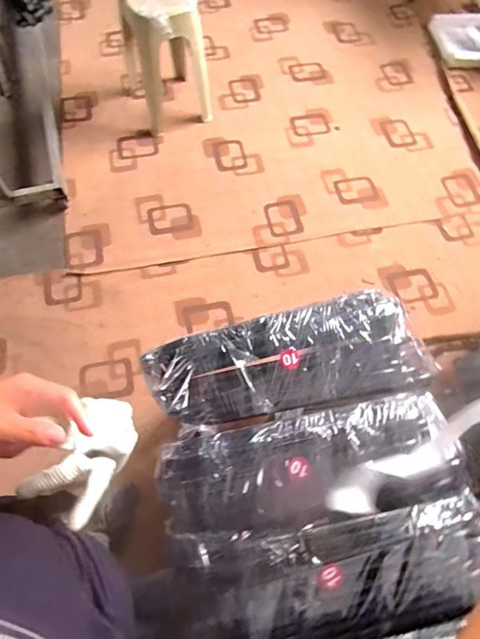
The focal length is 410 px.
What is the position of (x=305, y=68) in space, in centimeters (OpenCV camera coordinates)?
(33.3, -128.1, 207.1)

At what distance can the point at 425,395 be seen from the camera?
50.6 cm

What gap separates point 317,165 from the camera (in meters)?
1.858

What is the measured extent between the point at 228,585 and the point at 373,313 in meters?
0.350

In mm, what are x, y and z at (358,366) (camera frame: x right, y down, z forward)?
(149, 59, 512)

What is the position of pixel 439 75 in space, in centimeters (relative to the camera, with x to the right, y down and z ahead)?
(100.4, -122.6, 204.4)

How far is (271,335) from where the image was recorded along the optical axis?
0.505 meters

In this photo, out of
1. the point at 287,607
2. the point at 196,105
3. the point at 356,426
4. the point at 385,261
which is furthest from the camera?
the point at 196,105

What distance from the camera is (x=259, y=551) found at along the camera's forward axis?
0.416 meters

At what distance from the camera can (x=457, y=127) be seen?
6.342ft

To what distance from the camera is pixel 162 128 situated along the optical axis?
6.171 feet

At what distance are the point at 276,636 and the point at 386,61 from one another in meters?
2.448

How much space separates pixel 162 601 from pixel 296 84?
2208mm

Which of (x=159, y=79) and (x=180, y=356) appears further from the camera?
(x=159, y=79)

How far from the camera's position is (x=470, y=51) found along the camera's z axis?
2.103 metres

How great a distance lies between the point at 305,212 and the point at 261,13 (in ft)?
4.195

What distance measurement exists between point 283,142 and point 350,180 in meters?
0.373

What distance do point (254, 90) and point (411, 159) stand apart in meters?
0.831

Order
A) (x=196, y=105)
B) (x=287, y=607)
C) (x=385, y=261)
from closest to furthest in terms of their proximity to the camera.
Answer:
1. (x=287, y=607)
2. (x=385, y=261)
3. (x=196, y=105)

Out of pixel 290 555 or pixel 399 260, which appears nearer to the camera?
pixel 290 555

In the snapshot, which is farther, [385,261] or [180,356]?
[385,261]

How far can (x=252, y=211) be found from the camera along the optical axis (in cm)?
175.0

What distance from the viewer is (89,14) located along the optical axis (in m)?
2.173
